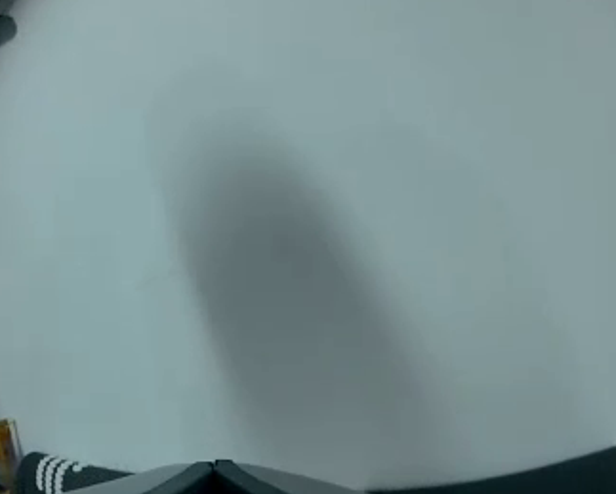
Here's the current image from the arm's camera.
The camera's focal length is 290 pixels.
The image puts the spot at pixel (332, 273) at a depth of 362 mm.
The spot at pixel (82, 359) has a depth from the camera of 461 mm.
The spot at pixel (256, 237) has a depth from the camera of 392 mm.
